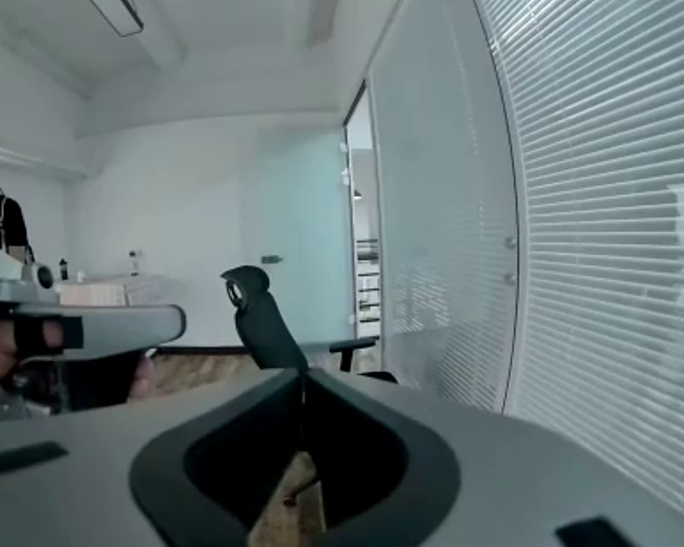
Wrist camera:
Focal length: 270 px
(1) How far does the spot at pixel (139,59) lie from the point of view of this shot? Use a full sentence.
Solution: The range from the camera to the spot at pixel (139,59) is 1.909 m.
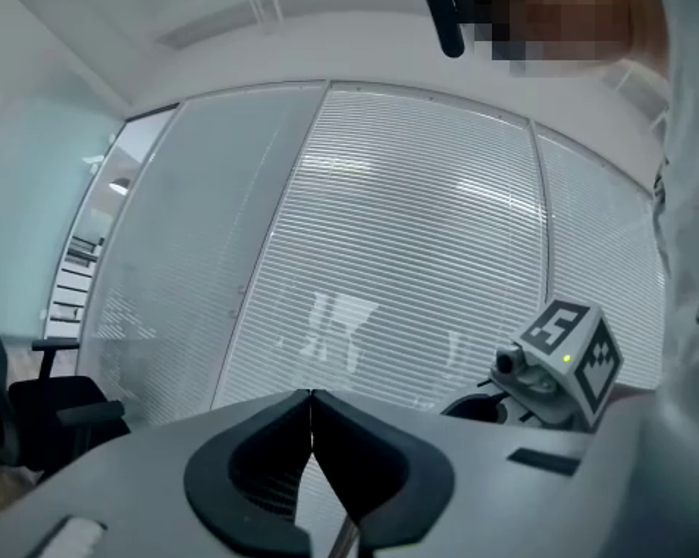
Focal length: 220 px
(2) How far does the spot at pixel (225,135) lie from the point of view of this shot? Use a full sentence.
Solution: The range from the camera to the spot at pixel (225,135) is 0.990 m.
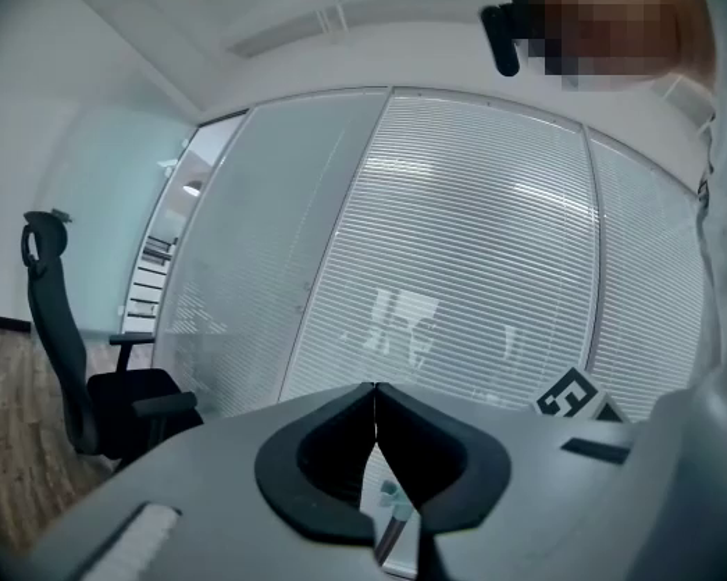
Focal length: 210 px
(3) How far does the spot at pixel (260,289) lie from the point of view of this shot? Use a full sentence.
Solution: The range from the camera to the spot at pixel (260,289) is 0.924 m.
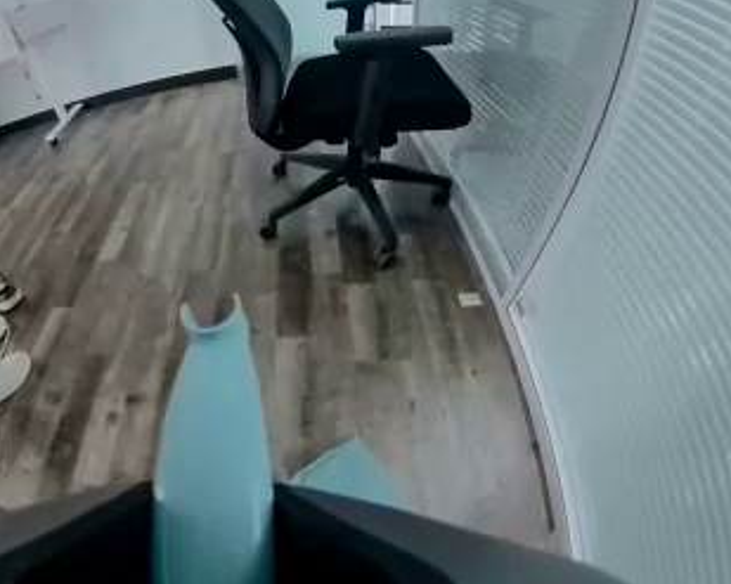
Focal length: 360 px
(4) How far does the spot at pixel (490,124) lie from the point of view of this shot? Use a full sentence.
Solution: The range from the camera to the spot at pixel (490,124) is 1.085 m.
